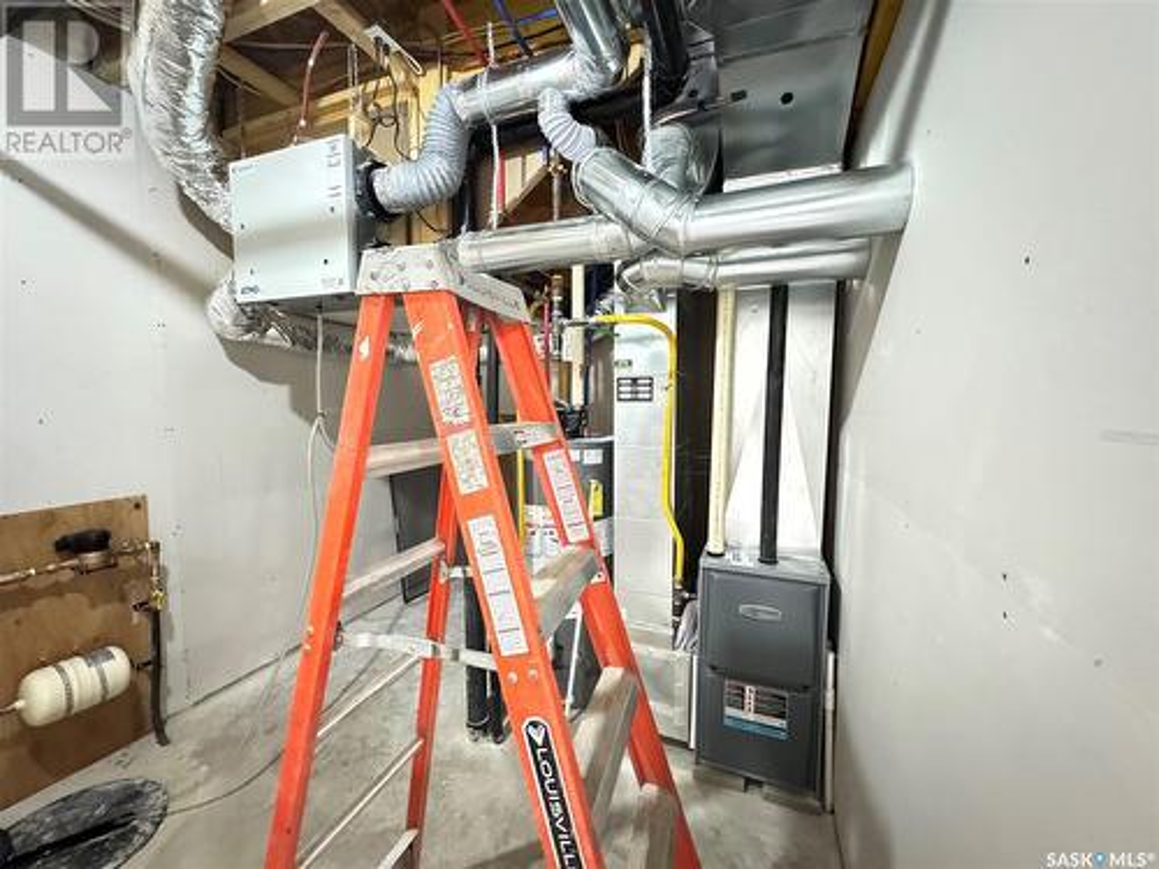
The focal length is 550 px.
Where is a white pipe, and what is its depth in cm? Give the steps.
Position in the image: (722, 420)
Endpoints: (715, 555), (726, 290)
Apparent size = √((726 − 715)² + (555 − 290)²) = 265 px
Real size ≈ 98.2 cm
Distance from the camera = focal length × real size / apparent size = 550 × 98.2 / 265 = 203.8 cm
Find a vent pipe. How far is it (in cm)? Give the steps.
Position in the image: (773, 422)
Endpoints: (768, 561), (780, 286)
Apparent size = √((780 − 768)² + (561 − 286)²) = 275 px
Real size ≈ 97.2 cm
Distance from the camera = focal length × real size / apparent size = 550 × 97.2 / 275 = 194.4 cm
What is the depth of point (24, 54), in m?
1.920
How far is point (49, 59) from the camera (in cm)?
197.4
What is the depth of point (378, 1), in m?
1.893
